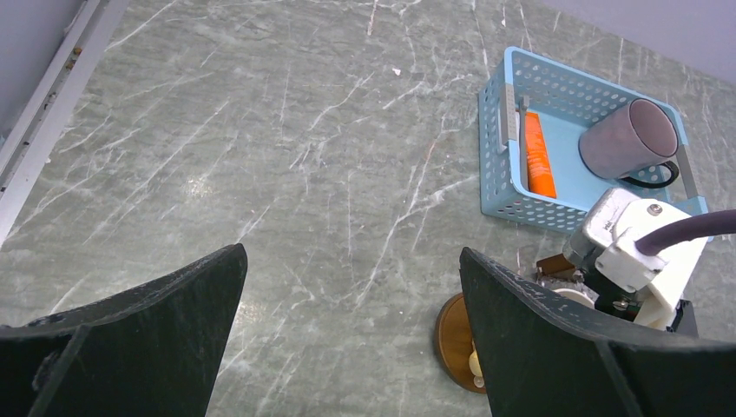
Input: Give the depth of pixel 45,221 relative to the camera. Use mm.
Output: 320
Input: Which is nearer to the camera, would you say: pixel 533,65 or pixel 272,324?
Output: pixel 272,324
Input: Any idea how far pixel 533,65 is from pixel 444,268, in mm?
Output: 295
Input: From where this photo was taken, how far away is pixel 365,367, in mm?
Output: 359
Input: How far is pixel 248,219 from me, looking through this camera, in mm?
Output: 375
